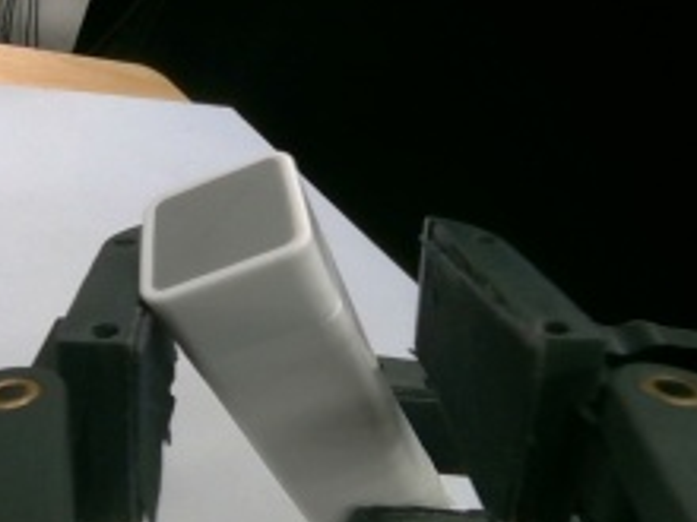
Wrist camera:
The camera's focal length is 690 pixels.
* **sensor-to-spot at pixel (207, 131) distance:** 21.1 in
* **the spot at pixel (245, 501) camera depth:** 10.7 in
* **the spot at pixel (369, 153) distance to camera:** 52.1 in
